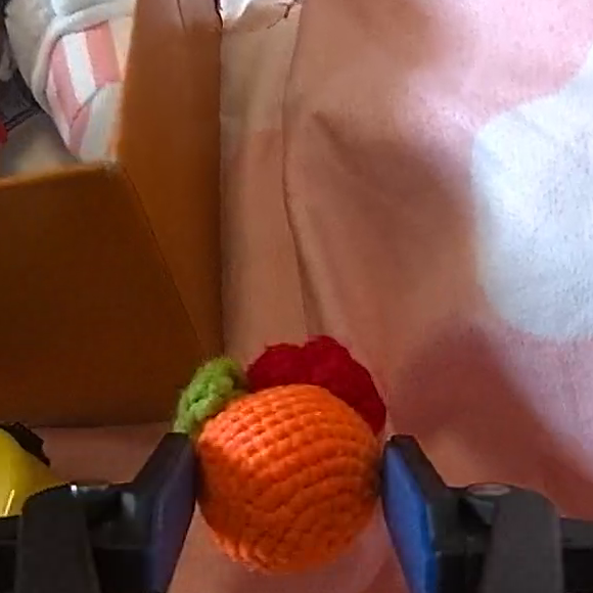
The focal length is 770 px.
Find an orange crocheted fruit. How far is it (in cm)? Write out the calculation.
Position in the image: (290, 460)
Edges: (283, 386), (296, 571)
Apparent span = √((296 - 283)² + (571 - 386)²) = 185 px
Actual span ≈ 3.4 cm
Distance from the camera = focal length × actual span / apparent span = 770 × 3.4 / 185 = 14.2 cm
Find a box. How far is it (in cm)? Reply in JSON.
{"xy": [57, 294], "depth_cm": 18.5}
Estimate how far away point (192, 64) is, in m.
0.264
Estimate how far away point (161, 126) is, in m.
0.202
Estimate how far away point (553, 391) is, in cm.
16.3
